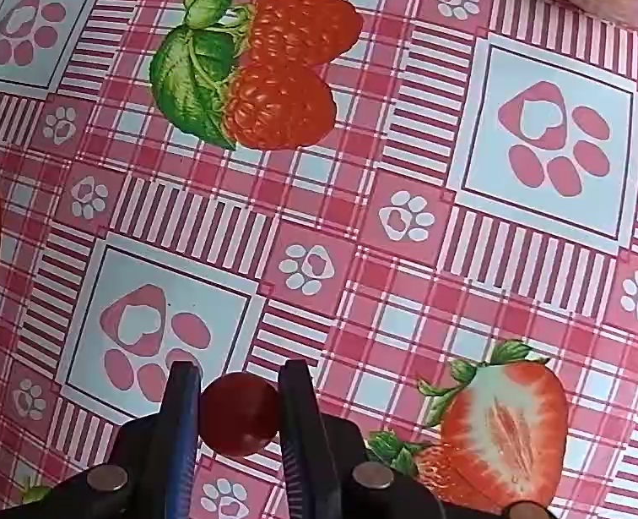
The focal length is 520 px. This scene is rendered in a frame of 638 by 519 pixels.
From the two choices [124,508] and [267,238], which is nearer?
[124,508]

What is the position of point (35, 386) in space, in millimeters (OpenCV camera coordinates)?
(-122, 57, 198)

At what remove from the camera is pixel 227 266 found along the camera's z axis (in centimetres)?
19.3

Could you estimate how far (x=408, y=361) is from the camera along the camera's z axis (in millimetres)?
181

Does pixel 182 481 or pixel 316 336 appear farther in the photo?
pixel 316 336

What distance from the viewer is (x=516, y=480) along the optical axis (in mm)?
170

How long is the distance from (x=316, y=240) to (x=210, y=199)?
0.147 ft

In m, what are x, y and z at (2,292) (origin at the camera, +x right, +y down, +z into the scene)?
(-0.143, 0.016, 0.206)

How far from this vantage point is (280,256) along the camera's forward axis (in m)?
0.191

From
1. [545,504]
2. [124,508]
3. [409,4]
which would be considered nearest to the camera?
[124,508]

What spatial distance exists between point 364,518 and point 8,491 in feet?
0.671

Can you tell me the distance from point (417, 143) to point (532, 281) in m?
0.066

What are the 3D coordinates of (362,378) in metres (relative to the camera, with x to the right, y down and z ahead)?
(0.016, 0.042, 0.182)

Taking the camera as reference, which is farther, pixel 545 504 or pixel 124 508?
pixel 545 504

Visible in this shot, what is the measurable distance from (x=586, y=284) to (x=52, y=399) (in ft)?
0.721

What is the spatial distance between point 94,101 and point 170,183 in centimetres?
5.8

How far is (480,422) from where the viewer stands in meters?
0.174

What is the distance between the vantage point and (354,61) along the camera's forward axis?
0.195m

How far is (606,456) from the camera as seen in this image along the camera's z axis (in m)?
0.166

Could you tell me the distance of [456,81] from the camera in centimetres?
18.9

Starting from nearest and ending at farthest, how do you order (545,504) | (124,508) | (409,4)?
(124,508), (545,504), (409,4)

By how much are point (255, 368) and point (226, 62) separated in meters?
0.124

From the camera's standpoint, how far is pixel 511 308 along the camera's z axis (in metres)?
0.178
